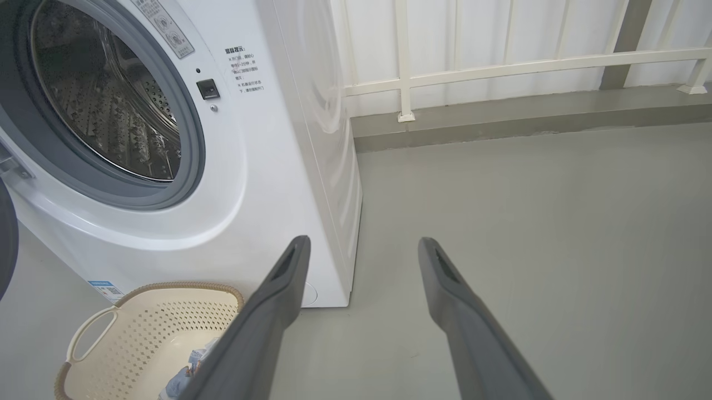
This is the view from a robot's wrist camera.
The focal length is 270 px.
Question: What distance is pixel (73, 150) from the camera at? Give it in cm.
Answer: 45.5

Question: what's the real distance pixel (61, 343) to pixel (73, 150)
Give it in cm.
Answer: 49.9

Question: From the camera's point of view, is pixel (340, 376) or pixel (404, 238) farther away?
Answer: pixel (404, 238)

